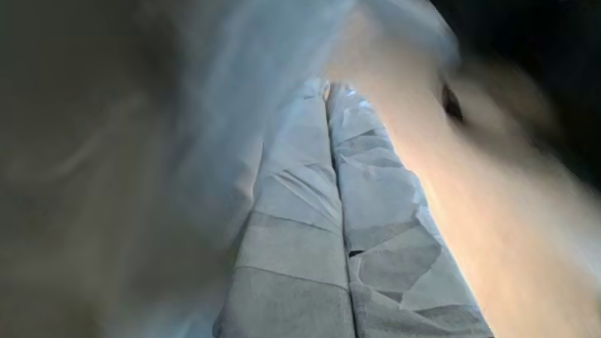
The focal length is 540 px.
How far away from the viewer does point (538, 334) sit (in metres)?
1.507

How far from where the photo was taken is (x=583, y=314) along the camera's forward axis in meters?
1.616

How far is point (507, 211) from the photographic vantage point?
1832mm

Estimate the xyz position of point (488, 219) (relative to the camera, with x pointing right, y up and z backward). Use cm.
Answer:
(60.2, -15.9, -177.6)

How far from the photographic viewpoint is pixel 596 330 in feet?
5.205

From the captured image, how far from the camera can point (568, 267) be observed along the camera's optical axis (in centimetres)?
173.3

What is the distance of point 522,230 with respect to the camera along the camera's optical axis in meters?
1.789

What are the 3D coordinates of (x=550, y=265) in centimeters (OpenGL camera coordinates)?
(76.6, -29.4, -171.1)

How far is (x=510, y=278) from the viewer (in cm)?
162.3

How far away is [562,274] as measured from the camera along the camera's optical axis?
1706mm

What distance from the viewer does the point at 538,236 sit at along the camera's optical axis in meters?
1.795
